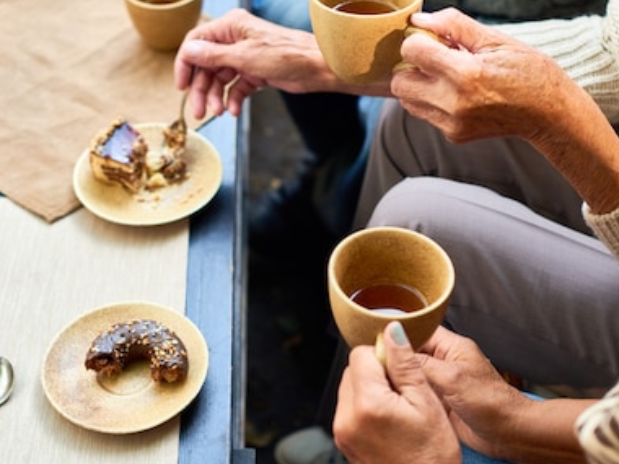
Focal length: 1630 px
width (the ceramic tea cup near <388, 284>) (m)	0.1
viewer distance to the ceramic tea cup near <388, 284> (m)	1.3
